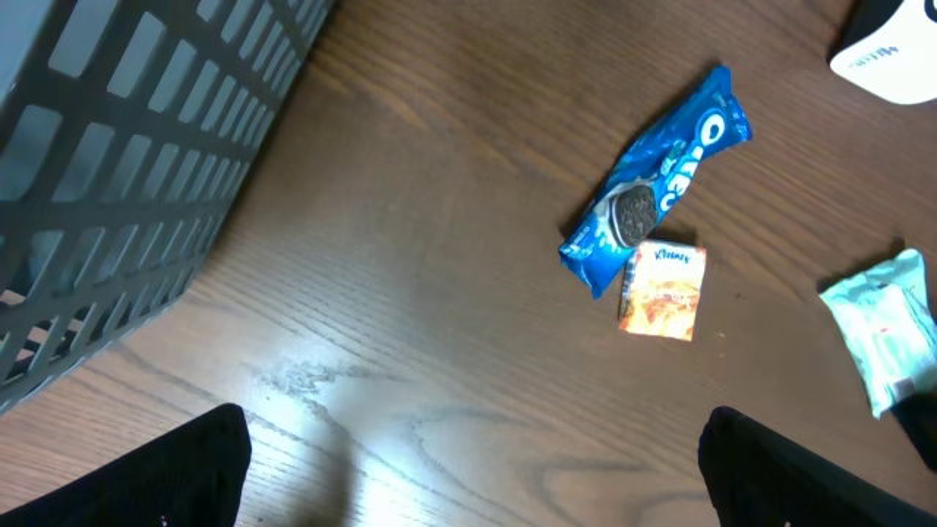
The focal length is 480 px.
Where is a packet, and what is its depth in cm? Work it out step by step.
Position in the image: (704, 126)
Edges: (570, 268), (734, 96)
Apparent span = √((734 - 570)² + (268 - 96)²) = 238 px
Actual span ≈ 17.8 cm
Depth = focal length × actual span / apparent span = 480 × 17.8 / 238 = 35.9 cm
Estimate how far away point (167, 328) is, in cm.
34.8
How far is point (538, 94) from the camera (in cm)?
36.4
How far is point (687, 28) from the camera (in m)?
0.373
